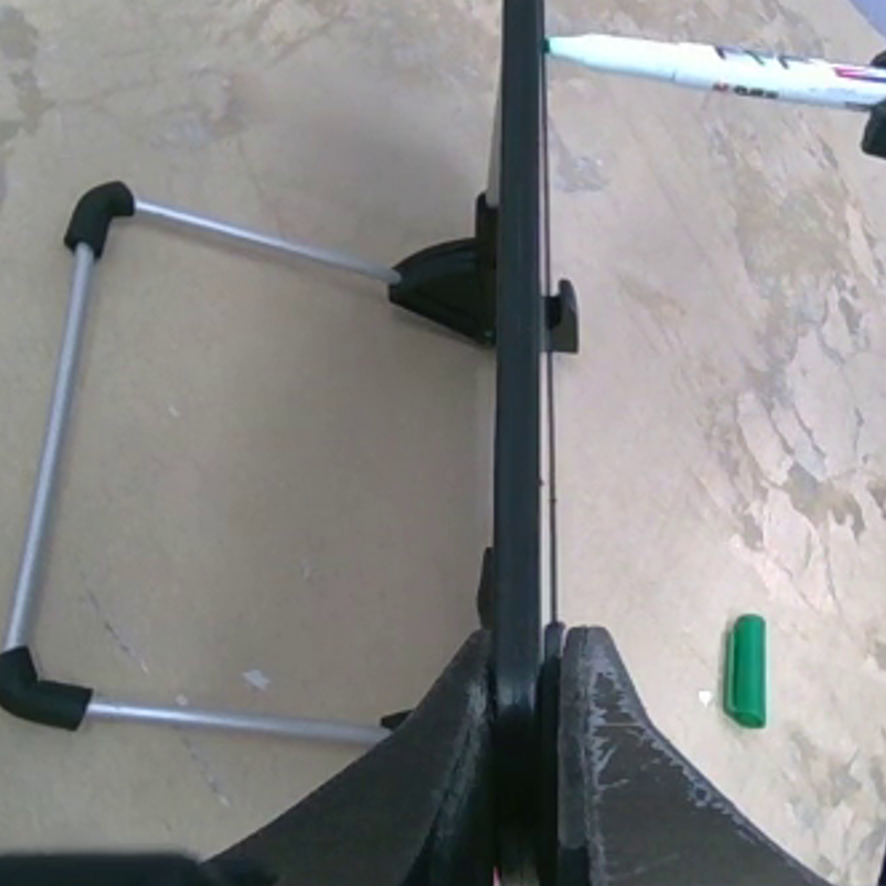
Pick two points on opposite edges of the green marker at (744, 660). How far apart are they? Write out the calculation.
Real span: about 4.2 cm
Endpoints: (744, 615), (744, 727)
Span in the image = 727 - 615 = 112 px
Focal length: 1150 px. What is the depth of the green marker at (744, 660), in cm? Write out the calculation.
Depth = focal length * real span / span in the image = 1150 * 4.2 / 112 = 43.1 cm
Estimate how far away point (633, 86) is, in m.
0.547
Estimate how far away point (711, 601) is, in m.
0.431
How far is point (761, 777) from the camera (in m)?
0.408
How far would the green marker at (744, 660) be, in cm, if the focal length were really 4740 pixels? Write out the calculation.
Depth = focal length * real span / span in the image = 4740 * 4.2 / 112 = 177.8 cm
